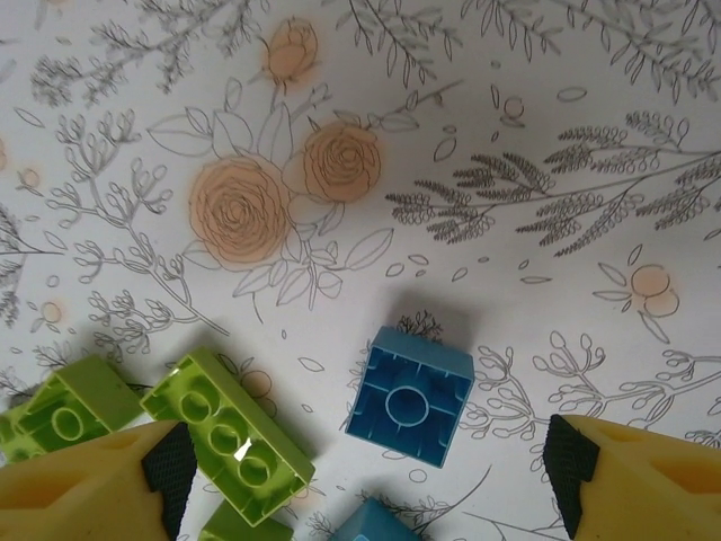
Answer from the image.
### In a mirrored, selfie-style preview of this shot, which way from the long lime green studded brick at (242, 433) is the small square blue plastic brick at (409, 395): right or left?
left

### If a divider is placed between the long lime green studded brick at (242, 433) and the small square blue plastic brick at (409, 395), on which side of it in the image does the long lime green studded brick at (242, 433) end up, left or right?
left

